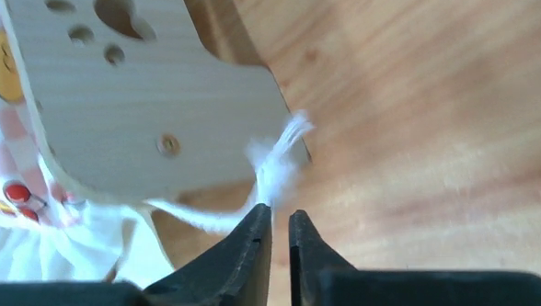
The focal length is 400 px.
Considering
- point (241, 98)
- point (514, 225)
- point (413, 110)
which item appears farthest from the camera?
point (241, 98)

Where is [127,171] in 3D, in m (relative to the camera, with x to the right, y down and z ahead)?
(-0.064, 0.008, 0.182)

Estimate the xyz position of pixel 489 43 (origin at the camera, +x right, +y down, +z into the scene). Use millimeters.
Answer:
(101, -50, 175)

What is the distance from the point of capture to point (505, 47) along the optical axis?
171 millimetres

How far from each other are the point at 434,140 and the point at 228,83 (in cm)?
12.6

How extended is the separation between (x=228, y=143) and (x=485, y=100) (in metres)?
0.13

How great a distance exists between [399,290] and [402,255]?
203 millimetres

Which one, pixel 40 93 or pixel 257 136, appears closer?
pixel 40 93

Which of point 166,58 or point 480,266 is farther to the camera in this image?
point 166,58

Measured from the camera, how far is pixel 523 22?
0.17 metres

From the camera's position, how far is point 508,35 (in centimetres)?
16.9

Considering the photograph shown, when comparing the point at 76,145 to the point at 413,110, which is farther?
the point at 413,110

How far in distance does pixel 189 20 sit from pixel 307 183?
0.13 meters

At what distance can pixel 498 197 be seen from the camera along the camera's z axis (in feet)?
0.58

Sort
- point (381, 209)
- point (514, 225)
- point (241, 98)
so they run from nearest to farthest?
point (514, 225), point (381, 209), point (241, 98)

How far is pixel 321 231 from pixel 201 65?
0.428 ft

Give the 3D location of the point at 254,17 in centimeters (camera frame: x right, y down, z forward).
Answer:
(-1.1, -9.7, 28.8)

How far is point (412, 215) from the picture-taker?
0.695 feet

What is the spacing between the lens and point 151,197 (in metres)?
0.18

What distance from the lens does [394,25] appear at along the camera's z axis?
0.21 m

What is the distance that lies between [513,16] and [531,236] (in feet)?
0.32

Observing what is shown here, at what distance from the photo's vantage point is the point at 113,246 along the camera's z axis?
22.0cm

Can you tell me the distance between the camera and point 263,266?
119mm
